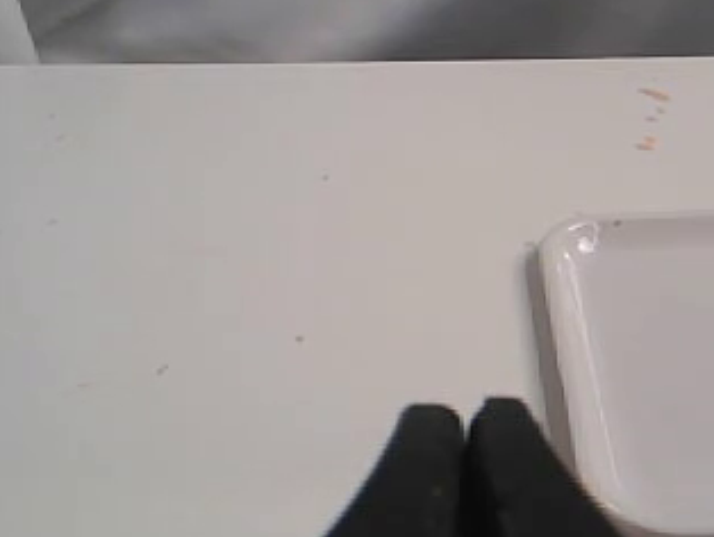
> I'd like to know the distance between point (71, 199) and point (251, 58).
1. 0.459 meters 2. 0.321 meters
2. 0.321 meters
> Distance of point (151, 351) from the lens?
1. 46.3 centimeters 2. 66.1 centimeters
1. 46.3 centimeters
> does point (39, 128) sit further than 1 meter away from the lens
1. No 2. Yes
1. No
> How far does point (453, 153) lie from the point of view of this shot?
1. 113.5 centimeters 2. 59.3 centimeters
2. 59.3 centimeters
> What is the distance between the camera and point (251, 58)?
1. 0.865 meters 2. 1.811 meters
1. 0.865 meters
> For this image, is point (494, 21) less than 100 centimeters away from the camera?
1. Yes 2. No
1. Yes
